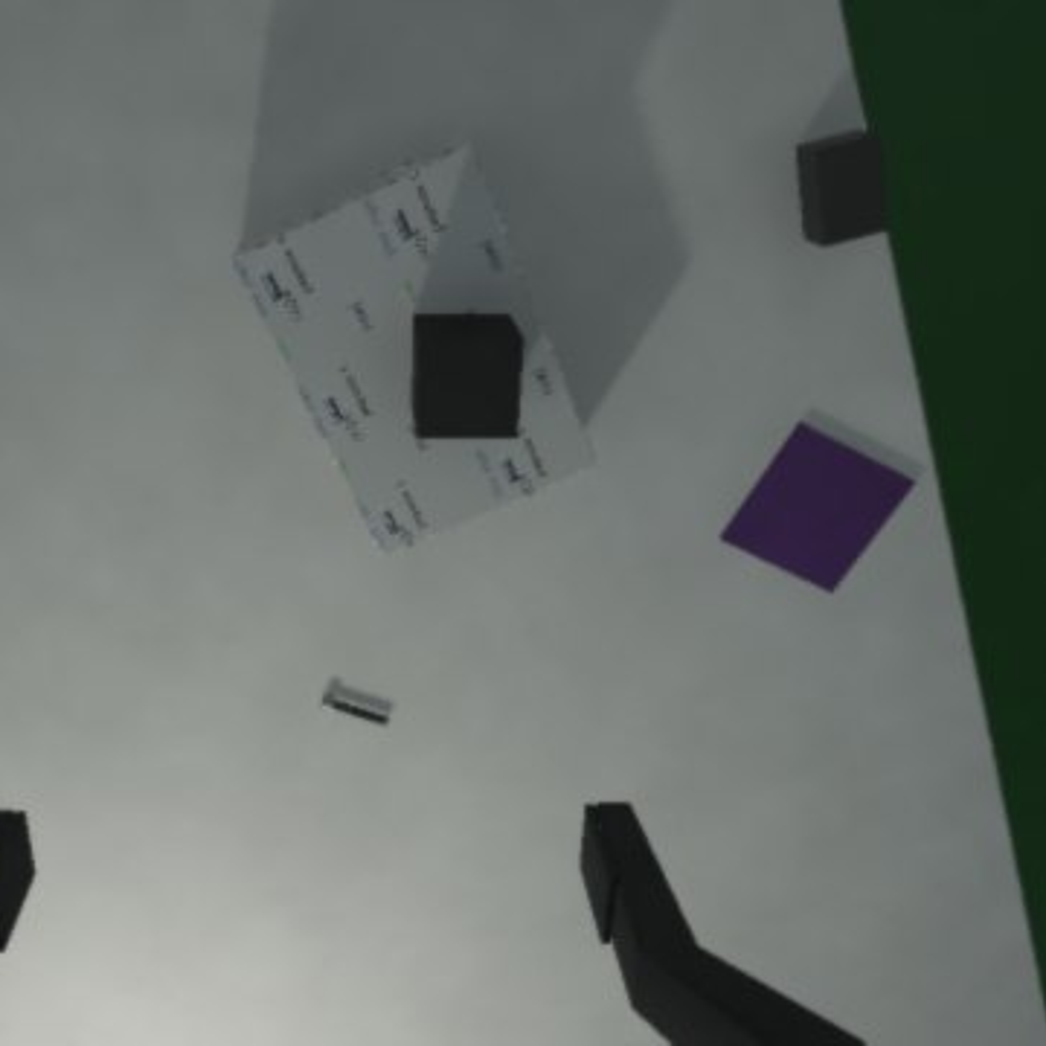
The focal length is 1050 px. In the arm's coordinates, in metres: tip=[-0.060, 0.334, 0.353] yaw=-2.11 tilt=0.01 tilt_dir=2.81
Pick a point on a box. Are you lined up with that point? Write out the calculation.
Box: pixel (361, 344)
Going straight down, the gripper lands at: (336, 334)
Offset right in the image ≈ 0.012 m
Offset up in the image ≈ -0.004 m
Image right, in the arm's axes = (cos(yaw), sin(yaw)) = (cos(-2.11), sin(-2.11)) = (-0.513, -0.858)
Image up, in the arm's axes = (-sin(yaw), cos(yaw)) = (0.858, -0.513)
Move = offset right × image right + offset up × image up = 0.012 × (-0.513, -0.858) + (-0.004) × (0.858, -0.513) = (-0.010, -0.008) m
Goal = tip + move = (-0.060, 0.334) + (-0.010, -0.008) = (-0.070, 0.326) m
Length of the move = √((-0.010)² + (-0.008)²) = 0.013 m
Lined up (within 0.02 m)? 0.013 < 0.02, so yes
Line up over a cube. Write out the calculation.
Cube: pixel (466, 376)
Going straight down, the gripper lands at: (336, 334)
Offset right in the image ≈ 0.053 m
Offset up in the image ≈ -0.007 m
Image right, in the arm's axes = (cos(yaw), sin(yaw)) = (cos(-2.11), sin(-2.11)) = (-0.513, -0.858)
Image up, in the arm's axes = (-sin(yaw), cos(yaw)) = (0.858, -0.513)
Move = offset right × image right + offset up × image up = 0.053 × (-0.513, -0.858) + (-0.007) × (0.858, -0.513) = (-0.033, -0.042) m
Goal = tip + move = (-0.060, 0.334) + (-0.033, -0.042) = (-0.093, 0.292) m
Length of the move = √((-0.033)² + (-0.042)²) = 0.053 m
Lined up before moving (within 0.02 m)? 0.053 ≥ 0.02, so no
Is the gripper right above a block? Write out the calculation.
Block: pixel (841, 187)
Going straight down, the gripper lands at: (336, 334)
Offset right in the image ≈ 0.217 m
Offset up in the image ≈ 0.058 m
Image right, in the arm's axes = (cos(yaw), sin(yaw)) = (cos(-2.11), sin(-2.11)) = (-0.513, -0.858)
Image up, in the arm's axes = (-sin(yaw), cos(yaw)) = (0.858, -0.513)
Move = offset right × image right + offset up × image up = 0.217 × (-0.513, -0.858) + 0.058 × (0.858, -0.513) = (-0.062, -0.216) m
Goal = tip + move = (-0.060, 0.334) + (-0.062, -0.216) = (-0.122, 0.118) m
Length of the move = √((-0.062)² + (-0.216)²) = 0.225 m
Lined up (within 0.02 m)? 0.225 ≥ 0.02, so no
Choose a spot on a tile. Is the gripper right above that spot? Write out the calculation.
Tile: pixel (817, 507)
Going straight down, the gripper lands at: (336, 334)
Offset right in the image ≈ 0.242 m
Offset up in the image ≈ -0.101 m
Image right, in the arm's axes = (cos(yaw), sin(yaw)) = (cos(-2.11), sin(-2.11)) = (-0.513, -0.858)
Image up, in the arm's axes = (-sin(yaw), cos(yaw)) = (0.858, -0.513)
Move = offset right × image right + offset up × image up = 0.242 × (-0.513, -0.858) + (-0.101) × (0.858, -0.513) = (-0.211, -0.156) m
Goal = tip + move = (-0.060, 0.334) + (-0.211, -0.156) = (-0.271, 0.178) m
Length of the move = √((-0.211)² + (-0.156)²) = 0.262 m
Lined up (within 0.02 m)? 0.262 ≥ 0.02, so no
